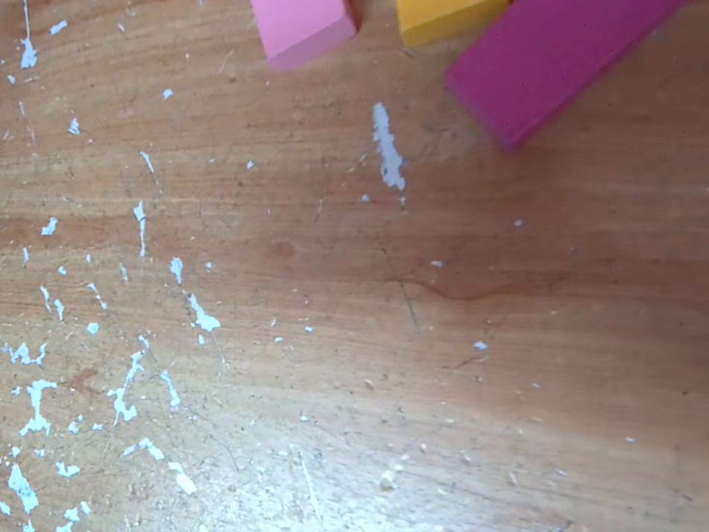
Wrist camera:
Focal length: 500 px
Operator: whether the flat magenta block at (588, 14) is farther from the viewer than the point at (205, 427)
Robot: no
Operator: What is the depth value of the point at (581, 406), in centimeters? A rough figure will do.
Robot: Looks like 17 cm.
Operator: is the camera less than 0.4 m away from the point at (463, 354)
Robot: yes
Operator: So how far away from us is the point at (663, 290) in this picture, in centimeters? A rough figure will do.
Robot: It's about 16 cm away.
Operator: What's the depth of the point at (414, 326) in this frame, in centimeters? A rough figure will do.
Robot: The depth is 18 cm.
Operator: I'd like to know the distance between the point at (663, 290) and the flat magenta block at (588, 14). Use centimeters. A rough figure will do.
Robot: About 7 cm.
